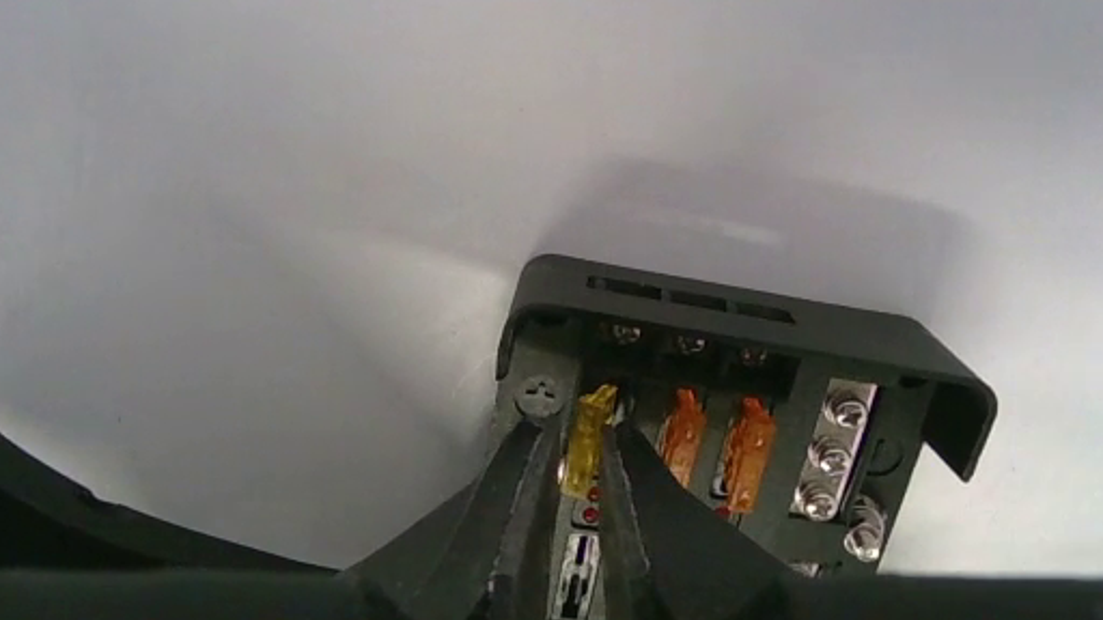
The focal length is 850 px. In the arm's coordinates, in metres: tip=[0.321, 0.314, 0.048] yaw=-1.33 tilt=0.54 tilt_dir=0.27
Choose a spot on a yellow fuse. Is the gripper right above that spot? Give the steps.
Yellow fuse: pixel (593, 405)
Where the gripper would land: (563, 411)
Offset right in the image ≈ 0.006 m
Offset up in the image ≈ 0.003 m
Image right, in the arm's axes = (cos(yaw), sin(yaw)) = (cos(-1.33), sin(-1.33)) = (0.238, -0.971)
Image up, in the arm's axes = (-sin(yaw), cos(yaw)) = (0.971, 0.238)
Move = offset right * image right + offset up * image up = 0.006 * (0.238, -0.971) + 0.003 * (0.971, 0.238) = (0.004, -0.005) m
Goal = tip + move = (0.321, 0.314) + (0.004, -0.005) = (0.325, 0.309) m
Length of the move = sqrt(0.004^2 + (-0.005)^2) = 0.006 m
Lined up (within 0.02 m)? 0.006 < 0.02, so yes
